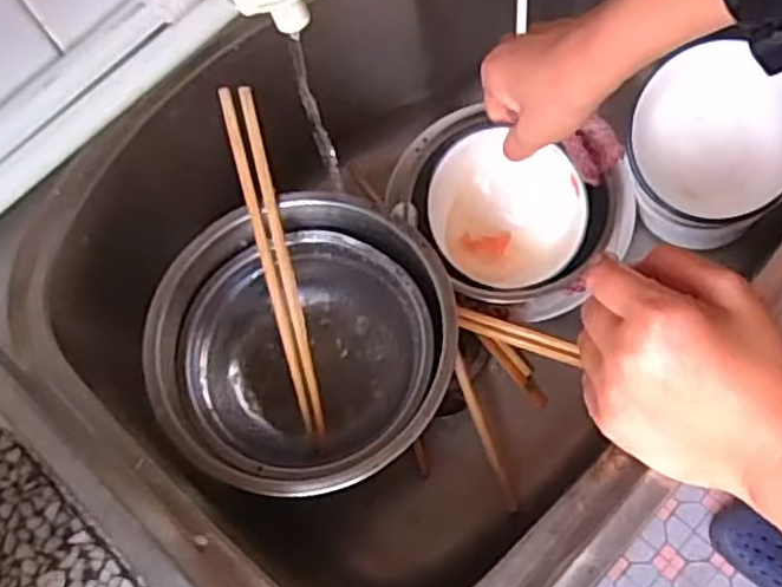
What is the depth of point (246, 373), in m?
0.475
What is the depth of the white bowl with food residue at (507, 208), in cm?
60.1
